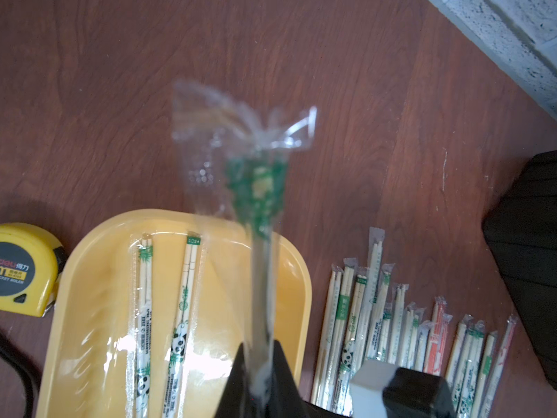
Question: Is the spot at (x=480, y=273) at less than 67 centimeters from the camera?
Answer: yes

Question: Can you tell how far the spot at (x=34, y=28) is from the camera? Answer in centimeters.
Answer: 16.6 centimeters

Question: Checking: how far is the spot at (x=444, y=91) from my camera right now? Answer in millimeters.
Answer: 344 millimeters

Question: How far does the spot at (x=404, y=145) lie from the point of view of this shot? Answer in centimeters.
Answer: 31.7 centimeters

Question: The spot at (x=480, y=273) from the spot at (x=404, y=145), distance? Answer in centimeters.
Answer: 23.4 centimeters

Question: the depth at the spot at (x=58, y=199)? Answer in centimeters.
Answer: 17.4 centimeters

